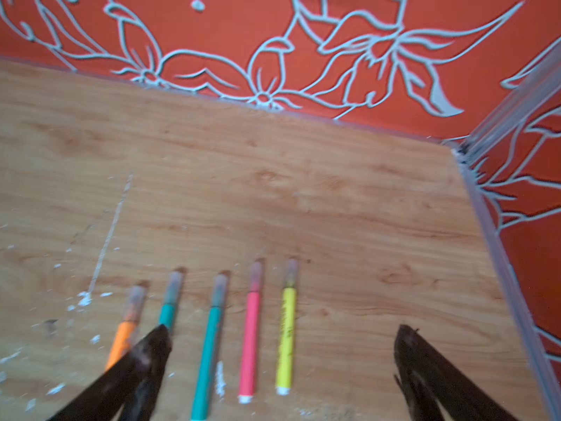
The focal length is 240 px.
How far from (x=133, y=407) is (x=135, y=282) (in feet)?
0.795

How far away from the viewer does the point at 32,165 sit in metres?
0.343

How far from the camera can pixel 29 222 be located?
30.5 cm

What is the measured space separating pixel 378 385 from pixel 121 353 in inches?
10.95

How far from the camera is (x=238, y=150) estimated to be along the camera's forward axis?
1.333 ft

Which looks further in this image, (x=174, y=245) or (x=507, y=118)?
(x=507, y=118)

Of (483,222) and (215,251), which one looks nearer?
(215,251)

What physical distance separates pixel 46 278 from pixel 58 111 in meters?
0.283

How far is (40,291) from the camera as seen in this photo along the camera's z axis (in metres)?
0.270

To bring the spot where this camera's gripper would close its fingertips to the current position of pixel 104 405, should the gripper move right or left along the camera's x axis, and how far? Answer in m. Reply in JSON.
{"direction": "left", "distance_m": 0.046}

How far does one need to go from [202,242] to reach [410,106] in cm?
45.5

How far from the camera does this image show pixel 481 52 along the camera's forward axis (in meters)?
0.377

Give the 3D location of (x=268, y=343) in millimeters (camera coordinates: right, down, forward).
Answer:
(-14, 141, 272)

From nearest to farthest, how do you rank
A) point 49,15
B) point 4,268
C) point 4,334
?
1. point 4,334
2. point 4,268
3. point 49,15

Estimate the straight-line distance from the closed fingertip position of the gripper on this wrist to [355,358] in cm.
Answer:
23.0

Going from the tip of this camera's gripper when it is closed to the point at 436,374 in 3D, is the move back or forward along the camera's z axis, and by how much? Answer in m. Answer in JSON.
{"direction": "back", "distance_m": 0.025}

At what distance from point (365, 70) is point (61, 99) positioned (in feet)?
1.784

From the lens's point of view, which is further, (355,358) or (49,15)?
(49,15)

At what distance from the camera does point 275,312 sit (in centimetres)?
28.9

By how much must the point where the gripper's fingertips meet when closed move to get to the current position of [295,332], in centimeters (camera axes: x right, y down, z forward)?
(1.8, 8.6, 18.5)

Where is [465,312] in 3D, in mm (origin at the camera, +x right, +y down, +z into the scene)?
(248, 127, 319)

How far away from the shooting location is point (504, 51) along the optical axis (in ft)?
1.222

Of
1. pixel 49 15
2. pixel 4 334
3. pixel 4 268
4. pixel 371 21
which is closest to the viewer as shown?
pixel 4 334

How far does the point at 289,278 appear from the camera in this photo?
0.305 metres

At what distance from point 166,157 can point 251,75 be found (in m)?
0.221

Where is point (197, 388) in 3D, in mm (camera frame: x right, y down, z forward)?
(-82, 163, 236)

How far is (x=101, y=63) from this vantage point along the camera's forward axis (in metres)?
0.463
